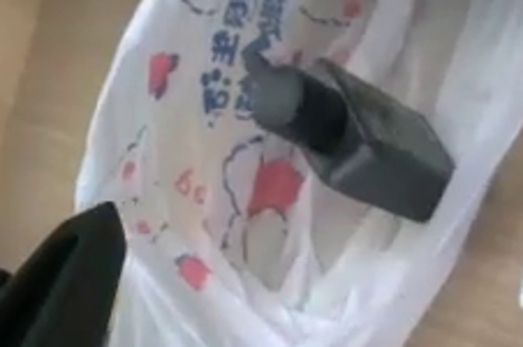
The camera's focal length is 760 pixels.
Prompt: A puck slides from the dark pump bottle located at 369,142 horizontally toward the right border of the image. Will it go over the image's central vertical line?
Response: No.

Prompt: Sliding the camera sideways to get the dark pump bottle located at 369,142 out of the shot quickest, which way should it move, right or left?
Response: Left.

